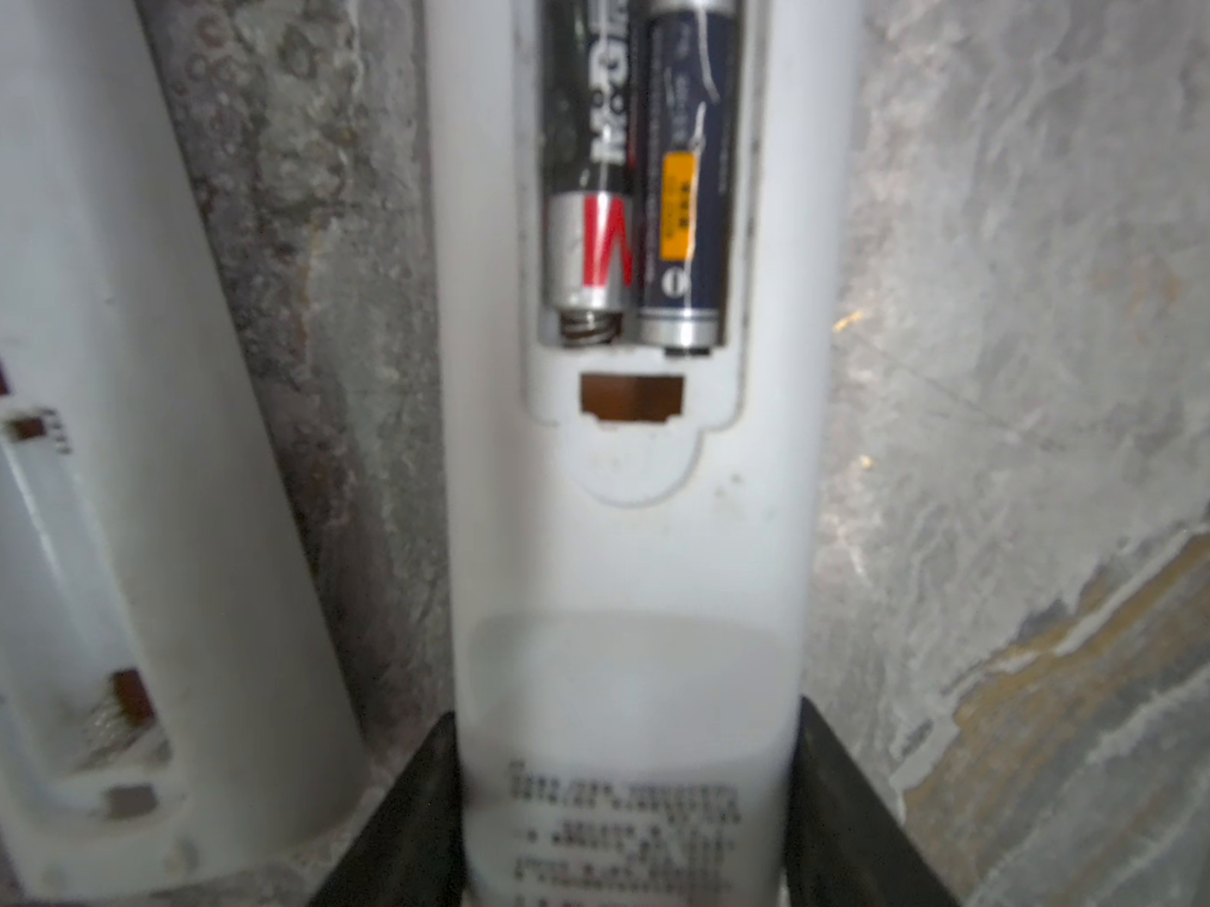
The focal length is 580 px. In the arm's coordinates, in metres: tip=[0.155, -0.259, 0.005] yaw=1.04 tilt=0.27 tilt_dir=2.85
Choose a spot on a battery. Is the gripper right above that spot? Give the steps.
Battery: at (583, 228)
Where the gripper would land: (615, 743)
Offset right in the image ≈ -0.003 m
Offset up in the image ≈ 0.074 m
Image right, in the arm's axes = (cos(yaw), sin(yaw)) = (cos(1.04), sin(1.04)) = (0.506, 0.862)
Image up, in the arm's axes = (-sin(yaw), cos(yaw)) = (-0.862, 0.506)
Move = offset right × image right + offset up × image up = -0.003 × (0.506, 0.862) + 0.074 × (-0.862, 0.506) = (-0.065, 0.035) m
New position = tip + move = (0.155, -0.259) + (-0.065, 0.035) = (0.090, -0.224) m
Length of the move = √((-0.065)² + 0.035²) = 0.074 m
Lined up (within 0.02 m)? 0.074 ≥ 0.02, so no
